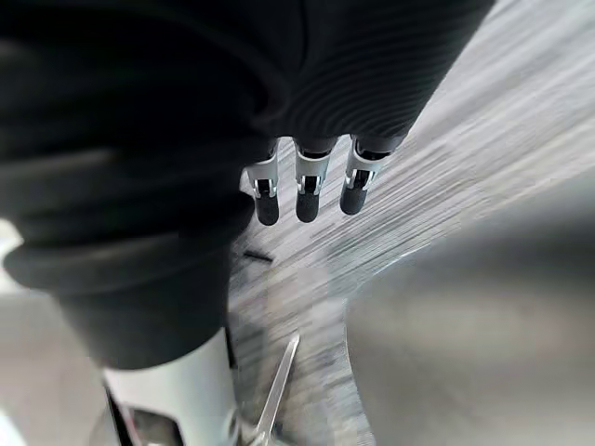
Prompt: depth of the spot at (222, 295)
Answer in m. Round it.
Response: 0.07 metres

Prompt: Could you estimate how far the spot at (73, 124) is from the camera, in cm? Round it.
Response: 4 centimetres

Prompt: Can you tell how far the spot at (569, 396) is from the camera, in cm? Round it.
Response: 13 centimetres

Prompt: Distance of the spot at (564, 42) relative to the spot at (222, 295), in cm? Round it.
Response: 71 centimetres

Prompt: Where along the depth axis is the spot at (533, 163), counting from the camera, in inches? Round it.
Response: 19 inches

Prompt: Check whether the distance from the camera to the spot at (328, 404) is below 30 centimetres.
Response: no

